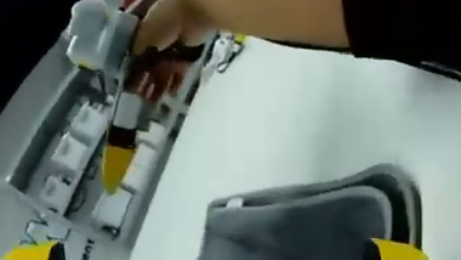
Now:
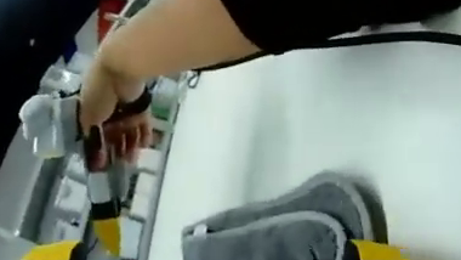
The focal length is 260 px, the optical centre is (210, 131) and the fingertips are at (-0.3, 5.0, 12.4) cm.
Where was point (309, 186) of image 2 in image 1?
[363, 174]
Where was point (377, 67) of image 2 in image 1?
[430, 93]
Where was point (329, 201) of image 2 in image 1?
[381, 189]
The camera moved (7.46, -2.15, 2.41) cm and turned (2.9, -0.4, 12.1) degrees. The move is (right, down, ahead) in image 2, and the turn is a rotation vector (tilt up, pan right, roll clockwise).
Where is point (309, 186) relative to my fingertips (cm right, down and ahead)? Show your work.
In image 1: (363, 174)
Lens distortion: too large to triangulate
Depth: about 16.9 cm
Right of the camera: about 6.9 cm
Down from the camera: about 3.8 cm
Offset = (right, down, depth) - fingertips = (6.9, 3.8, 16.9) - (-0.3, 5.0, 12.4) = (7.2, -1.2, 4.5) cm
Between the fingers? no
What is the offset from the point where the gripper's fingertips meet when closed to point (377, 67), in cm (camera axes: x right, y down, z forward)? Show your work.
In image 1: (430, 93)
Lens distortion: too large to triangulate
Depth: about 14.6 cm
Right of the camera: about 11.4 cm
Down from the camera: about -4.4 cm
Offset = (right, down, depth) - fingertips = (11.4, -4.4, 14.6) - (-0.3, 5.0, 12.4) = (11.7, -9.4, 2.2) cm
Between the fingers? no
